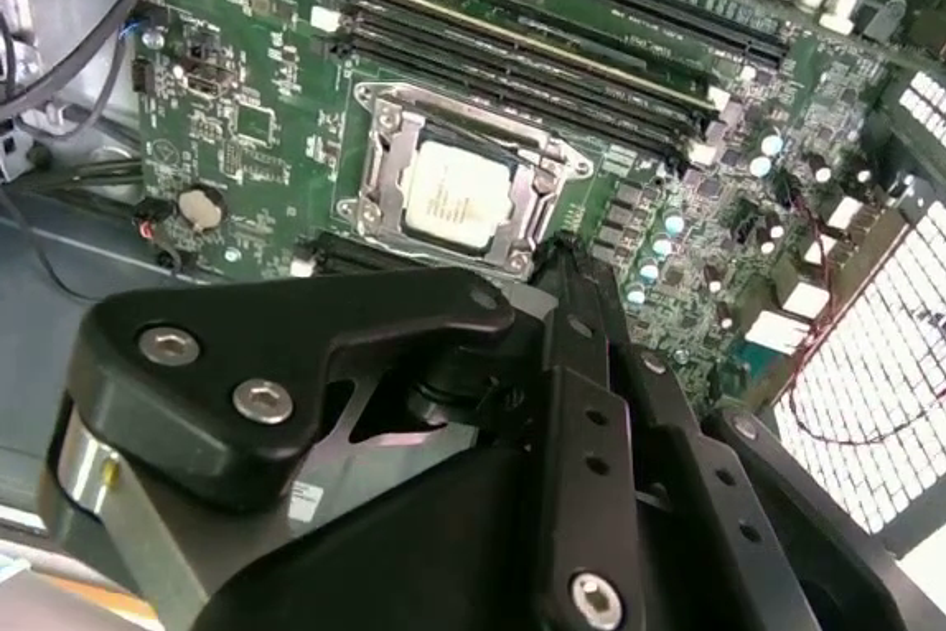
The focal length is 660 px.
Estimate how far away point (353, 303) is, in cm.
9.6
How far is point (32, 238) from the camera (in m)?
0.311
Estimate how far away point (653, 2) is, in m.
0.229
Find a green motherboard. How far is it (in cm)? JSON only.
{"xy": [572, 37], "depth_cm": 24.0}
